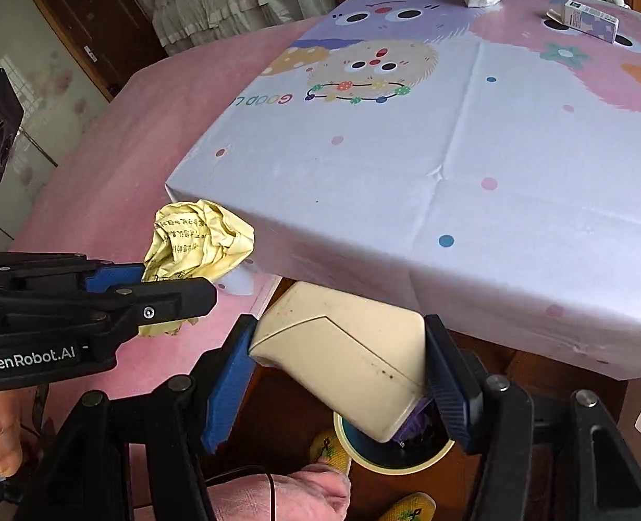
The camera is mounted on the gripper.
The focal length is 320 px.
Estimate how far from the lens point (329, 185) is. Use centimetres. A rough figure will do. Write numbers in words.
Twenty-five centimetres.
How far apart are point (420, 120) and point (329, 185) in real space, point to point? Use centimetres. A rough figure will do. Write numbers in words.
Ten centimetres.
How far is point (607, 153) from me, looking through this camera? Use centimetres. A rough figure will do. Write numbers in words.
Sixteen centimetres.
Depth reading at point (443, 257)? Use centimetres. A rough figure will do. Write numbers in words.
Eighteen centimetres.
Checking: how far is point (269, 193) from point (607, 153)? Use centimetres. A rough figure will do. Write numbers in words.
Twenty-nine centimetres.
